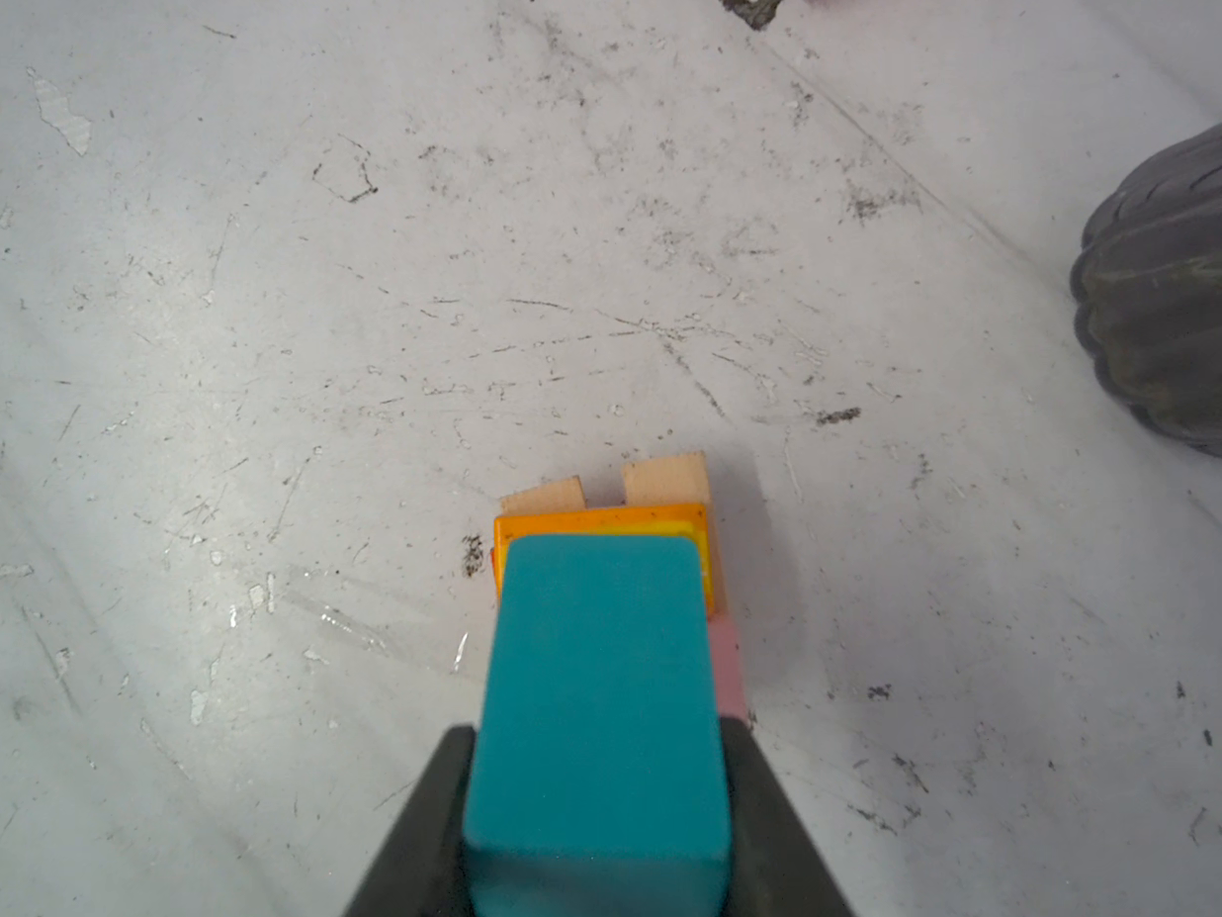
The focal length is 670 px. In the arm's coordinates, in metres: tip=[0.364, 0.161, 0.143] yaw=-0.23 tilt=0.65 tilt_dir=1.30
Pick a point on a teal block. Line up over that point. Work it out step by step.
Teal block: at (600, 786)
Going straight down, the gripper lands at: (578, 755)
Gap right in the image: about 0.002 m
Gap up in the image: about 0.003 m
Image right, in the arm's axes = (cos(yaw), sin(yaw)) = (cos(-0.23), sin(-0.23)) = (0.974, -0.228)
Image up, in the arm's axes = (-sin(yaw), cos(yaw)) = (0.228, 0.974)
Move = gap right * image right + gap up * image up = 0.002 * (0.974, -0.228) + 0.003 * (0.228, 0.974) = (0.003, 0.002) m
Target = tip + move = (0.364, 0.161) + (0.003, 0.002) = (0.367, 0.163) m
Length of the move = sqrt(0.003^2 + 0.002^2) = 0.004 m
Lined up to begin with (within 0.02 m)? 0.004 < 0.02, so yes
